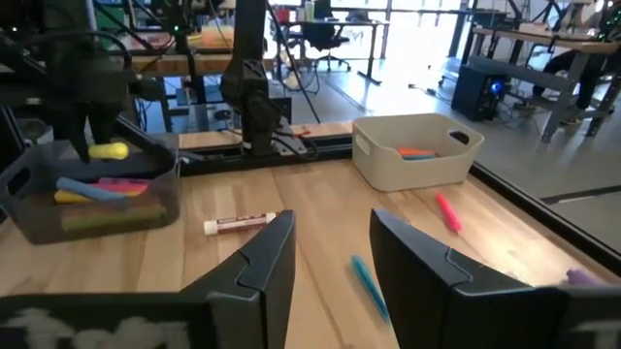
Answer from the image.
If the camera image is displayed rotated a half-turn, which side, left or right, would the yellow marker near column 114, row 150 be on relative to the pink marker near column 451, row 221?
right
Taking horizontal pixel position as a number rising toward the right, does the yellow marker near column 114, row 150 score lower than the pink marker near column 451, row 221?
yes
